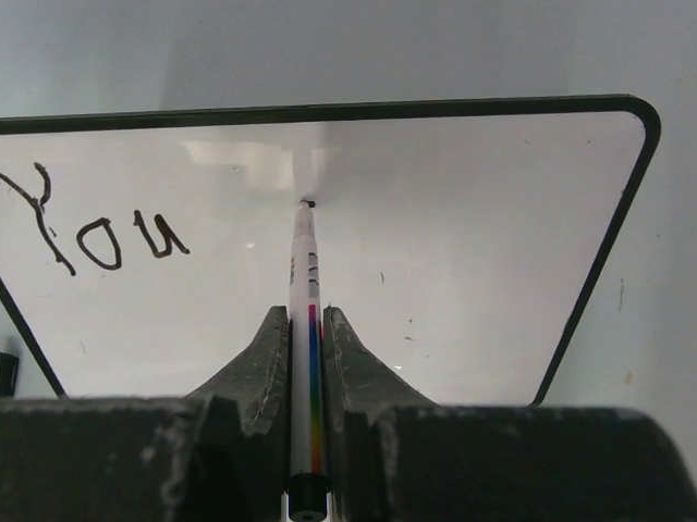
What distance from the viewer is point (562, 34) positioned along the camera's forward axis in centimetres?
37.7

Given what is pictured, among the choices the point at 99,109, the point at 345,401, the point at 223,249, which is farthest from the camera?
the point at 99,109

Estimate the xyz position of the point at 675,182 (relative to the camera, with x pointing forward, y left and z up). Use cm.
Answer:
(36.3, -24.0, 5.8)

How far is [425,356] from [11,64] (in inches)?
15.24

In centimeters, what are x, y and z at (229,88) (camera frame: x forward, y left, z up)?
(35.8, 9.3, 13.4)

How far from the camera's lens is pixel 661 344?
34.6 centimetres

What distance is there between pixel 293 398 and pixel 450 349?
0.177 m

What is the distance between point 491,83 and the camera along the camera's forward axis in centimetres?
36.8

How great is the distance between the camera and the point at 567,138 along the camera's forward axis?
188 mm

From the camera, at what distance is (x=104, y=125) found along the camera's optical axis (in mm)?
171

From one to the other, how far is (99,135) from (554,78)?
33.5 cm

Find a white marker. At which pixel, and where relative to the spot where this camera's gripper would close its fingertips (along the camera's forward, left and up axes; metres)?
(303, 262), offset (0.014, 0.003, 0.017)

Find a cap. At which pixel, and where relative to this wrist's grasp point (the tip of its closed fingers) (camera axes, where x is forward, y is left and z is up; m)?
(4,373), offset (0.164, 0.232, -0.063)

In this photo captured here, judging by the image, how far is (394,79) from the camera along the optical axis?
0.365m

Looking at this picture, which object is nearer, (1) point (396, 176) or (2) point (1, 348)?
(1) point (396, 176)

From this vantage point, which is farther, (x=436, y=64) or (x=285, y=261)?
(x=436, y=64)

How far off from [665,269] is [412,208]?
0.252m

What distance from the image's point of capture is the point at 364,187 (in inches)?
7.70

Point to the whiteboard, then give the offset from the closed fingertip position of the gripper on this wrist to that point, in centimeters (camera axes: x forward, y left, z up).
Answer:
[455,250], offset (7.1, -6.1, 2.3)

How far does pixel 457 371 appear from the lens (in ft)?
0.901
